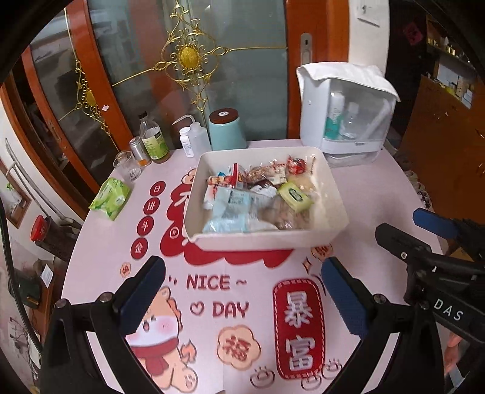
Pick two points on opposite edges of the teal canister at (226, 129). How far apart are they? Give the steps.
True size ≈ 9.5 cm
Endpoints: (209, 133), (241, 126)
Size in pixels = sqrt((241 - 209)^2 + (133 - 126)^2) = 33 px
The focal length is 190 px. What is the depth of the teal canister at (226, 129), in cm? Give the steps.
Distance = focal length * true size / size in pixels = 190 * 9.5 / 33 = 54.7 cm
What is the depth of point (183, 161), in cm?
60.6
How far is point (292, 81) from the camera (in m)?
0.473
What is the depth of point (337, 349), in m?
0.236
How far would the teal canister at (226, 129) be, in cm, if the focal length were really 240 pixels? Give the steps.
Distance = focal length * true size / size in pixels = 240 * 9.5 / 33 = 69.1 cm
